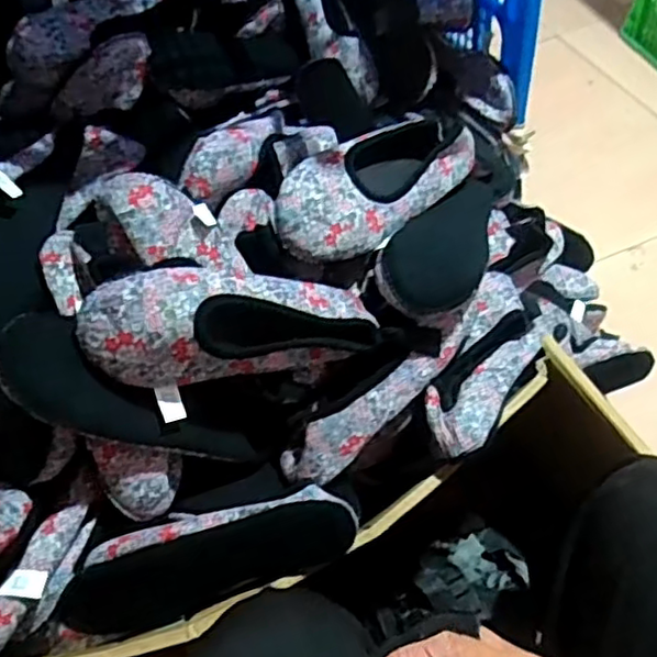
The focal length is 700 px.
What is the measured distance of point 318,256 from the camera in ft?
2.169

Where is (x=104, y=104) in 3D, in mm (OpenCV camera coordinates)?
(-261, -261, 832)

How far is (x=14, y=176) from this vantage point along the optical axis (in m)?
0.690

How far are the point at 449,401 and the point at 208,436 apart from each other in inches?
9.07

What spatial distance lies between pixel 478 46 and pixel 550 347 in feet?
1.488

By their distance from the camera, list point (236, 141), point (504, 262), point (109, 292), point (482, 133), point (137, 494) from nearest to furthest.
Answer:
point (109, 292) < point (137, 494) < point (236, 141) < point (504, 262) < point (482, 133)

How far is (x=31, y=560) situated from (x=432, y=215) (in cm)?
48.5

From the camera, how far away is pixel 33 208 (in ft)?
2.270

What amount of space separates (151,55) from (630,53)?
1.198 m

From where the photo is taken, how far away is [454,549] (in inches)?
31.69

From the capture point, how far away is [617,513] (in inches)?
17.04

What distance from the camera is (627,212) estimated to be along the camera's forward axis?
1.295 meters

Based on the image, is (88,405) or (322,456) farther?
(322,456)

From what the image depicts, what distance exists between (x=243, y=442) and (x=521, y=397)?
0.270 meters

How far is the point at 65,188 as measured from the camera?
75.3 centimetres

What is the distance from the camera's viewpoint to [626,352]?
2.717 feet

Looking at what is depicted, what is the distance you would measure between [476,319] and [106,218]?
0.364m

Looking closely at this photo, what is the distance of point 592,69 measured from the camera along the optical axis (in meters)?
1.556

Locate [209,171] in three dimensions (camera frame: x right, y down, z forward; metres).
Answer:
(-0.110, -0.144, 0.652)

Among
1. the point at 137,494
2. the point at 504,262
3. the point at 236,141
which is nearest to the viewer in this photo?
the point at 137,494

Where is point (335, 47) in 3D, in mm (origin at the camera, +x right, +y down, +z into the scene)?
(9, -362, 913)

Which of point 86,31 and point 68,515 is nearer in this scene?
point 68,515

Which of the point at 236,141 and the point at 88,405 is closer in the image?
the point at 88,405
